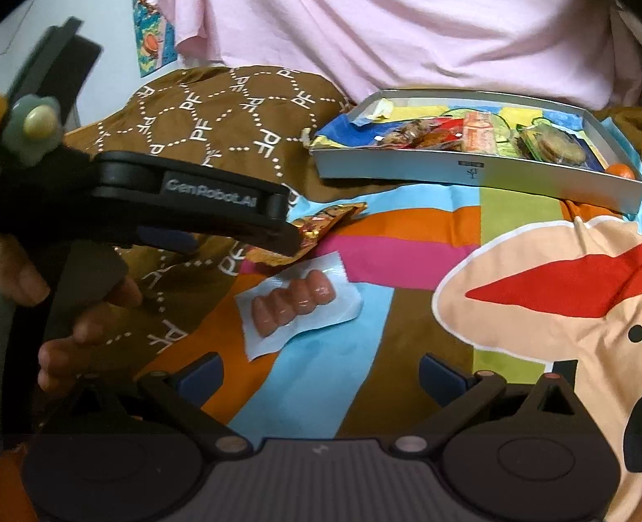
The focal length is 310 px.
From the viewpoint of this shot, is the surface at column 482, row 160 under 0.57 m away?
Yes
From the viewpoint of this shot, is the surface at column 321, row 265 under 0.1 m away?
No
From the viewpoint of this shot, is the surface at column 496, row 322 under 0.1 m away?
No
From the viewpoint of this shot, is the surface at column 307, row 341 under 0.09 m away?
No
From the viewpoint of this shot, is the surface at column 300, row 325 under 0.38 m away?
Yes
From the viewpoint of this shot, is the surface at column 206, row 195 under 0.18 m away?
Yes
